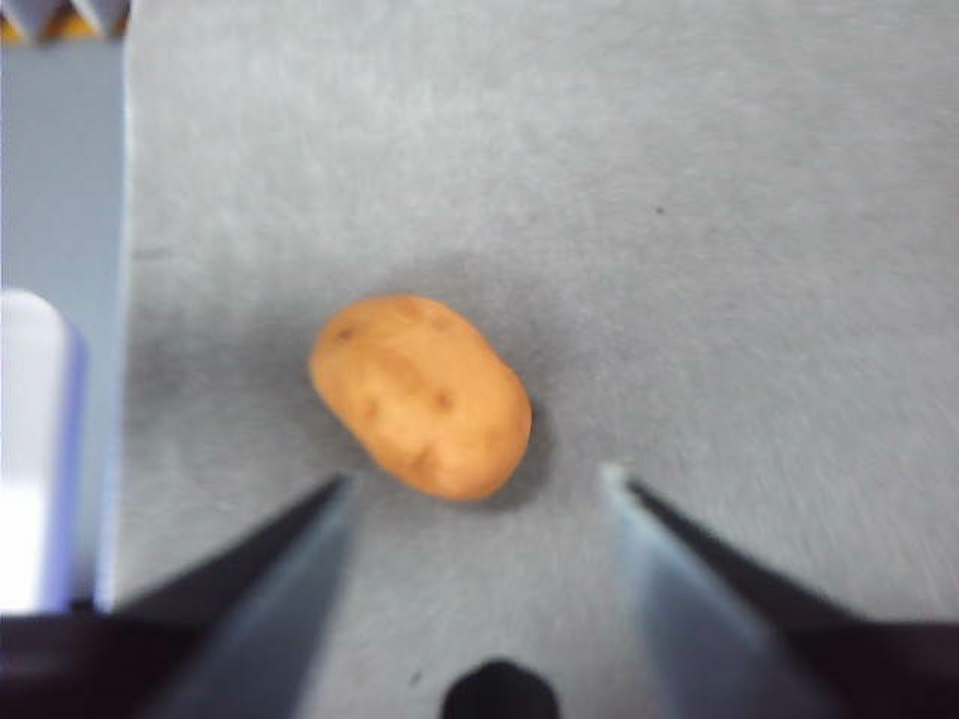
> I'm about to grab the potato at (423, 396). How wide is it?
About 5.8 centimetres across.
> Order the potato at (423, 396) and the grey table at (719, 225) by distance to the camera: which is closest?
The closer one is the potato.
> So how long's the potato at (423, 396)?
Roughly 8.7 centimetres at its longest.
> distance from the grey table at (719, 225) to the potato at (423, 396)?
~17.6 centimetres
